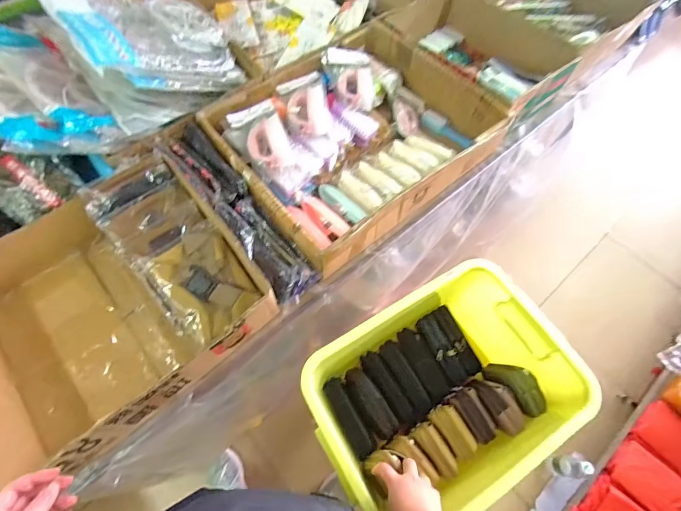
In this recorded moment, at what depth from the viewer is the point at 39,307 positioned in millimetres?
706

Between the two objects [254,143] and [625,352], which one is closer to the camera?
[254,143]

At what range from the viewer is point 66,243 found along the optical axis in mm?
754

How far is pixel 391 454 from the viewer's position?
26.15 inches

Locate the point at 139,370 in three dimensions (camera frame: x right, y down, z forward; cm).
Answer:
(-39.1, 22.5, 67.0)

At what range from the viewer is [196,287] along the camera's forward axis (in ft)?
2.185

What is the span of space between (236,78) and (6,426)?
0.859 meters

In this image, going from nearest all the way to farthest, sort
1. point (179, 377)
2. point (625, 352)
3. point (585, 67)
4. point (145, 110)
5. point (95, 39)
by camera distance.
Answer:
1. point (179, 377)
2. point (95, 39)
3. point (145, 110)
4. point (585, 67)
5. point (625, 352)

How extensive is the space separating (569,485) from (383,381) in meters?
0.913

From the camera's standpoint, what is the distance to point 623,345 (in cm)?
155.7

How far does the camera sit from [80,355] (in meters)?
0.697

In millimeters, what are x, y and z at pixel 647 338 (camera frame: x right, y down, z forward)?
(1344, 363, 1501)

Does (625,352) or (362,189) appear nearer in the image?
(362,189)

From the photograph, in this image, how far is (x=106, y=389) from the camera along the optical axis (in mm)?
659

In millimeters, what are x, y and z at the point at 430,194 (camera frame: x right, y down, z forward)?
(217, -147, 830)

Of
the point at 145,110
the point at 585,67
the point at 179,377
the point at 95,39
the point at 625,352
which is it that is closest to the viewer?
the point at 179,377

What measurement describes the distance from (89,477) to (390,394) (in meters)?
0.598

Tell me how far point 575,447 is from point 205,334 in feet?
5.269

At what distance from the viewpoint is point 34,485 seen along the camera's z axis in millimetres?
400

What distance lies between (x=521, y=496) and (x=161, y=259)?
55.80 inches

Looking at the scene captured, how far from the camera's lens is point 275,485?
118.5 centimetres

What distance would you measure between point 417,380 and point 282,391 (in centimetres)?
56.4

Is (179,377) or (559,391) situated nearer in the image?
(179,377)
